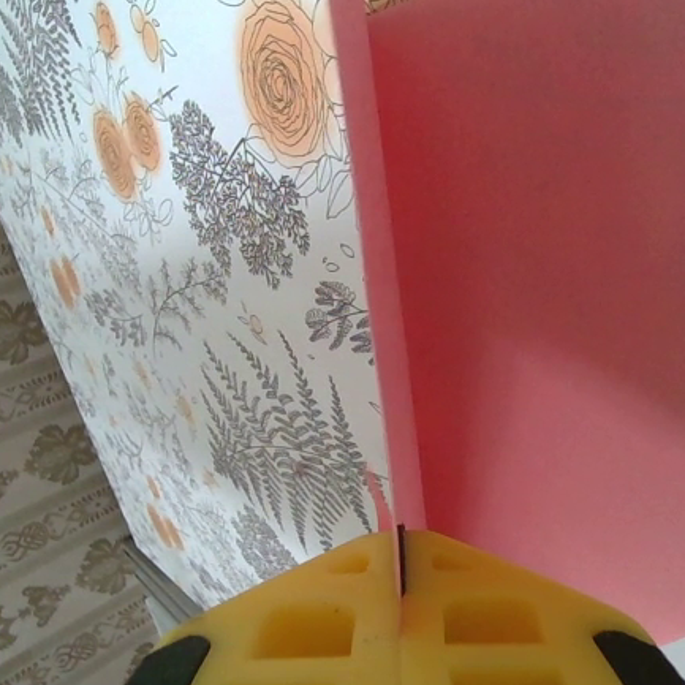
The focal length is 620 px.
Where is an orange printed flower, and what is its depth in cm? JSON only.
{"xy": [140, 124], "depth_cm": 23.9}
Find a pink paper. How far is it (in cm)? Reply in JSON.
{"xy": [635, 136], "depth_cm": 9.6}
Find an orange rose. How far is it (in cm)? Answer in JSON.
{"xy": [280, 52], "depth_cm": 15.6}
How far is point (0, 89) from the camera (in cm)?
38.3
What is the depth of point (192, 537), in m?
0.422
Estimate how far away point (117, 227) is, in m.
0.304
